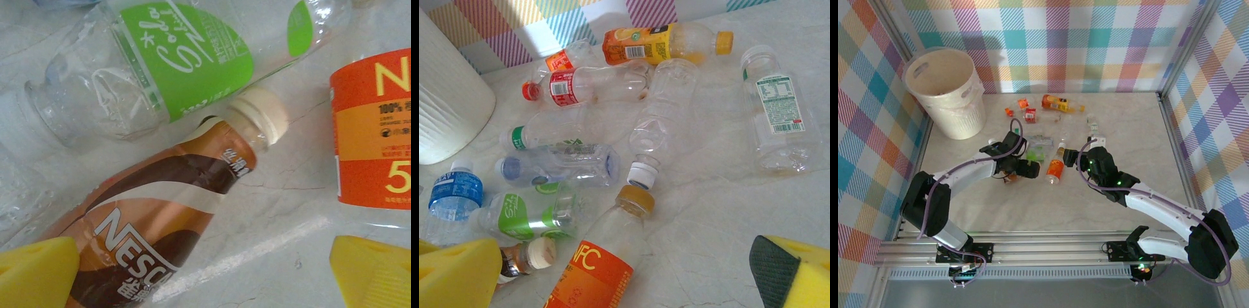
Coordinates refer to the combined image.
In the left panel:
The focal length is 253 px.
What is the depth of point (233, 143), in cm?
12.2
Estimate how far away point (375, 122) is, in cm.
12.2
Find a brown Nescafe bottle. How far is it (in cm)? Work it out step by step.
Pixel: (161, 211)
Edges: (72, 285), (282, 107)
Size in the image = sqrt((282 - 72)^2 + (285 - 107)^2) = 275 px
Real size ≈ 11.8 cm
Depth = focal length * real size / size in the image = 253 * 11.8 / 275 = 10.9 cm
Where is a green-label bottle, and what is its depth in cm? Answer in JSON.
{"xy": [181, 58], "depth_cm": 9.6}
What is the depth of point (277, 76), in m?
0.163
